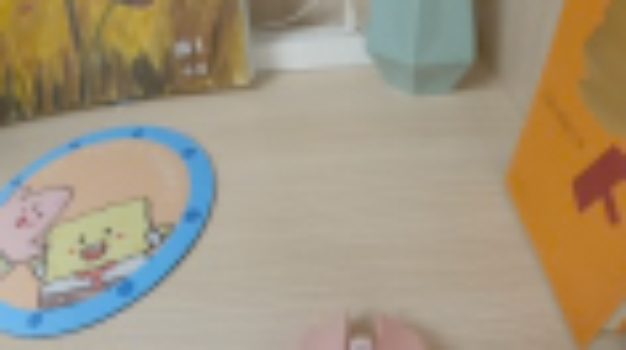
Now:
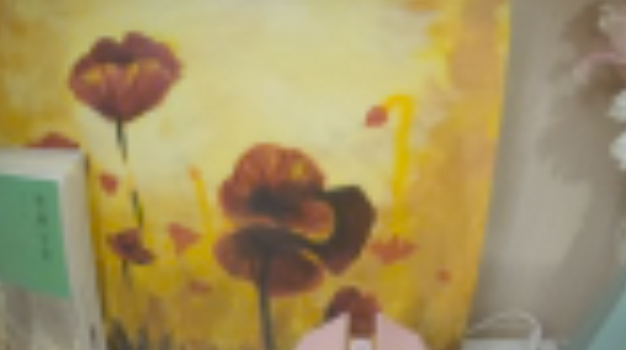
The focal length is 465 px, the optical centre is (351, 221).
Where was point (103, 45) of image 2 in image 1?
out of view
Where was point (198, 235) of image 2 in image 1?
out of view
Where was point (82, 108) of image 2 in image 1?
out of view
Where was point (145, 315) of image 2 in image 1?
out of view
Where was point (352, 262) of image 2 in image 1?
out of view
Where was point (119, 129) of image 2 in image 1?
out of view
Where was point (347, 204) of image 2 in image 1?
out of view
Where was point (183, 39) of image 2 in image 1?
out of view
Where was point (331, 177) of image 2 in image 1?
out of view
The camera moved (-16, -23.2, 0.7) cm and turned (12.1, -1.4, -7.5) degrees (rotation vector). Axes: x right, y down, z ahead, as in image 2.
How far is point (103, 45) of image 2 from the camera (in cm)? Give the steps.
Same point in image 1: out of view, so can't triangulate
Depth by eye ≈ 31.4 cm
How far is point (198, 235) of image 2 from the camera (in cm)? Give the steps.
Same point in image 1: out of view, so can't triangulate
Depth by eye ≈ 36.2 cm
